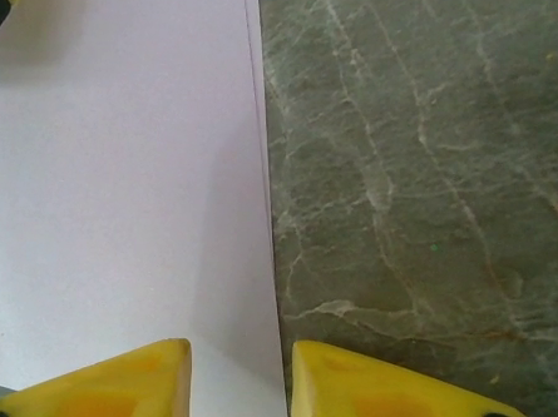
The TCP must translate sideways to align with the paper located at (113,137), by 2.9 centimeters to the left.
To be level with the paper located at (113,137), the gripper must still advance 3.5 centimeters.
